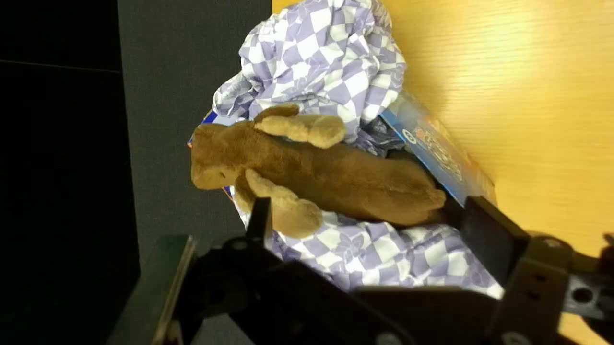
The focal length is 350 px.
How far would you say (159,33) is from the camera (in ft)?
5.227

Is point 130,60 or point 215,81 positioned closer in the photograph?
point 215,81

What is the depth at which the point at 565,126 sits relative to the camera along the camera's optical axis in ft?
1.306

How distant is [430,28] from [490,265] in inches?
15.61

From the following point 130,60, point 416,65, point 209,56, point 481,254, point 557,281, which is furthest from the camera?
point 130,60

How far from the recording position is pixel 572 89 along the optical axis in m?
0.390

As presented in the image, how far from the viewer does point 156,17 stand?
62.42 inches

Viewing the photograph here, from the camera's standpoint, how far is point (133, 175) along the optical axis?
183.3 centimetres

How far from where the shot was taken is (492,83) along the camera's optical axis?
1.402ft

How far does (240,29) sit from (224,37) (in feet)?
0.276

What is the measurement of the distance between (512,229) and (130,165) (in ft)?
6.493

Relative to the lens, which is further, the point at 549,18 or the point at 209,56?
the point at 209,56

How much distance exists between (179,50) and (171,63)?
0.242 ft

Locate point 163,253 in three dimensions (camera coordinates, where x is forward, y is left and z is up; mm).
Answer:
(107, 44, -24)

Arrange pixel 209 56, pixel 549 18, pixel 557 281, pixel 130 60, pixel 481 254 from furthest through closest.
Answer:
1. pixel 130 60
2. pixel 209 56
3. pixel 549 18
4. pixel 481 254
5. pixel 557 281

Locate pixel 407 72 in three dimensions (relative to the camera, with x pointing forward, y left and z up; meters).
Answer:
(0.473, -0.133, 0.137)

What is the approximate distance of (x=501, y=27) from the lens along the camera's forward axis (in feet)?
1.358

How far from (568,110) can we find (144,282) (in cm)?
46.1

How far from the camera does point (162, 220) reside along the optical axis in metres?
1.784

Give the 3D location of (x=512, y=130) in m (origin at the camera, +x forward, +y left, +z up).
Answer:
(0.425, -0.245, 0.053)

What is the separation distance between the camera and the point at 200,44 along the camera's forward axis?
150.3 cm
